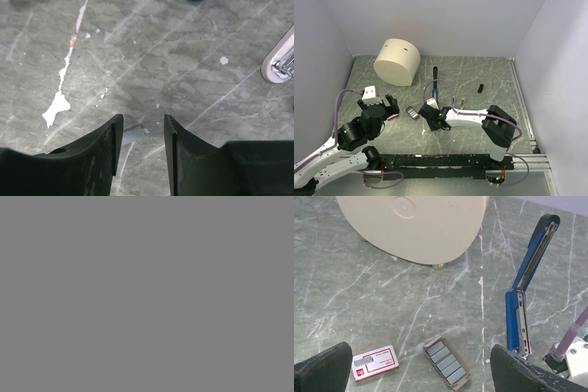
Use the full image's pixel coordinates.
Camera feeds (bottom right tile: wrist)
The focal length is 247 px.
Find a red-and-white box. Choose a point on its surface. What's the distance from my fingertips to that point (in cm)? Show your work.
Where the fingertips would meet: pixel (420, 348), depth ≈ 14.9 cm
Red-and-white box: pixel (375, 363), depth ≈ 37.2 cm
Forward = object depth - fingertip depth = 37.2 - 14.9 = 22.3 cm
Right of the fingertips ≈ -7.6 cm
Down from the fingertips ≈ 4.9 cm
Straight-line distance = sqrt(forward^2 + right^2 + down^2) = sqrt(22.3^2 + (-7.6)^2 + 4.9^2) = 24.1 cm
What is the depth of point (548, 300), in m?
0.52
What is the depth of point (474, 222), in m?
0.34
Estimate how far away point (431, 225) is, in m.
0.37
